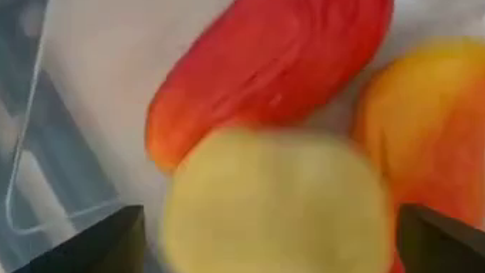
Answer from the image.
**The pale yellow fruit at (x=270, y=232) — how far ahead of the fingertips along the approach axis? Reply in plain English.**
The remaining forward travel before the fingers are even with the pale yellow fruit at (x=270, y=232) is 4.3 centimeters.

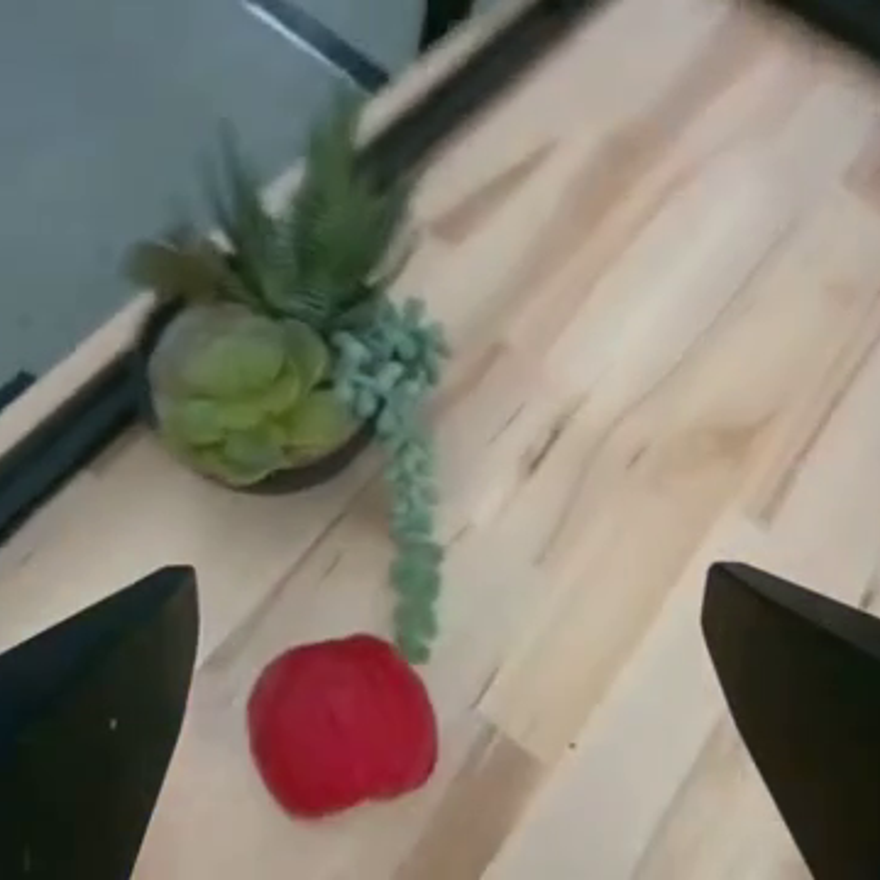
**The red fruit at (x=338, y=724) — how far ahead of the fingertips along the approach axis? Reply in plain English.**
The remaining forward travel before the fingers are even with the red fruit at (x=338, y=724) is 11.5 centimeters.

